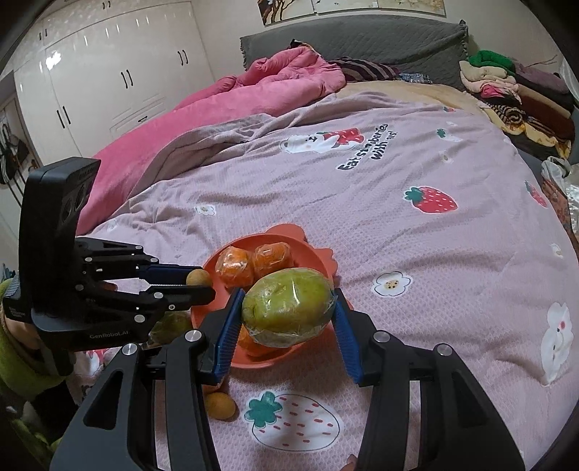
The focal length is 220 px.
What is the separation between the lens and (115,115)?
1479 mm

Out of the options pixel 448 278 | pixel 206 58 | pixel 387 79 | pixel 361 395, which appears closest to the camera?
pixel 361 395

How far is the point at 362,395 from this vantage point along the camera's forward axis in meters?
0.125

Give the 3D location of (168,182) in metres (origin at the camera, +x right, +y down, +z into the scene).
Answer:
(-0.248, -0.117, 0.406)

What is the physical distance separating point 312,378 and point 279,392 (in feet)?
0.094

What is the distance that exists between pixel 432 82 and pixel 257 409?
191.2 cm

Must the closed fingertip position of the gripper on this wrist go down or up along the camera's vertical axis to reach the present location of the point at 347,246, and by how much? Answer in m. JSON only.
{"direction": "up", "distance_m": 0.028}

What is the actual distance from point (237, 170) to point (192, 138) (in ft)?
0.515

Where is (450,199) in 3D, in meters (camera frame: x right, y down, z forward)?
(0.221, -0.053, 0.237)

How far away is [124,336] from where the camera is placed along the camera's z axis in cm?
9.2

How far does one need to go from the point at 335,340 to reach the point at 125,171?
0.545 metres

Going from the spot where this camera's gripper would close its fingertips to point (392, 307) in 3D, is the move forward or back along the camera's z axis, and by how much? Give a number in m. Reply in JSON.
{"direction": "forward", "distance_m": 0.036}

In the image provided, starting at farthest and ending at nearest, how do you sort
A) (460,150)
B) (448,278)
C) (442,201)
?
(460,150)
(442,201)
(448,278)

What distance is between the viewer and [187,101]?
114.1 centimetres

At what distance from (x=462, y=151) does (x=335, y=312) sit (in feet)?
1.474

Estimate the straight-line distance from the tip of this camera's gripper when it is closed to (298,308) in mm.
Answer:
30

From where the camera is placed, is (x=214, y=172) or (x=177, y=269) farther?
(x=214, y=172)

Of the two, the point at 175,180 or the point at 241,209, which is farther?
the point at 175,180

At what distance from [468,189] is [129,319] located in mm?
409

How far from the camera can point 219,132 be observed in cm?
46.5

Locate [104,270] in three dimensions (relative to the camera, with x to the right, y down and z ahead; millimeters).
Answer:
(-154, 27, 138)

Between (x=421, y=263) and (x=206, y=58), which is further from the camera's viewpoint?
(x=206, y=58)

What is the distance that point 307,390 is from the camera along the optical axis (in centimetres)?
13.8

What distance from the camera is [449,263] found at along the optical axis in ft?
0.564

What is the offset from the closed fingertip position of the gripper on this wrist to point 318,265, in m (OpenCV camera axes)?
(0.028, -0.011, 0.078)

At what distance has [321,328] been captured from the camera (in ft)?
0.345

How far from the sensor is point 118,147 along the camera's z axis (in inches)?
17.41
